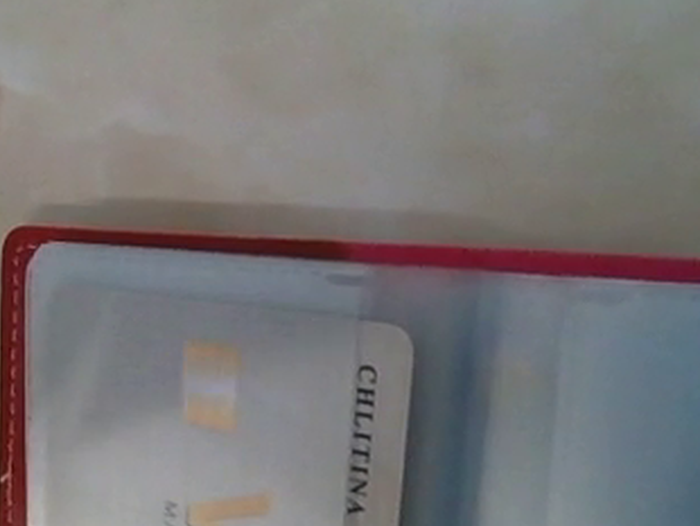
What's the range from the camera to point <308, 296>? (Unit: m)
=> 0.107 meters
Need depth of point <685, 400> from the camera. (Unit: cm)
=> 9.9 centimeters
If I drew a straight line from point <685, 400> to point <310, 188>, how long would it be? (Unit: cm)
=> 5.2 centimeters
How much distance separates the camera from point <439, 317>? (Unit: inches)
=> 4.4 inches
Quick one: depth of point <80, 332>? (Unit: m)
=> 0.121 meters
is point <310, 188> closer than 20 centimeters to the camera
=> Yes
